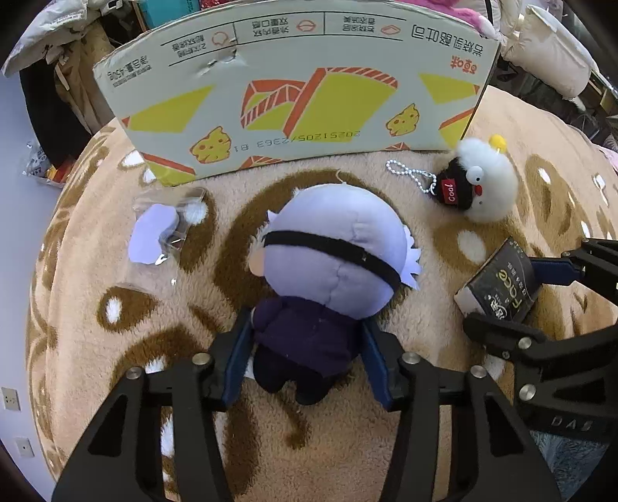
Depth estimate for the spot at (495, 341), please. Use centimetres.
It's roughly 8.2 centimetres from the lens.
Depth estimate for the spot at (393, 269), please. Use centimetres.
It's roughly 8.9 centimetres from the lens.
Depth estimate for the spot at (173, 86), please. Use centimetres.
It's roughly 8.5 centimetres from the lens.
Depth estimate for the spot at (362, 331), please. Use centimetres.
It's roughly 9.5 centimetres from the lens.
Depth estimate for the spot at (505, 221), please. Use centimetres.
It's roughly 14.0 centimetres from the lens.
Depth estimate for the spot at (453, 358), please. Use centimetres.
It's roughly 10.7 centimetres from the lens.
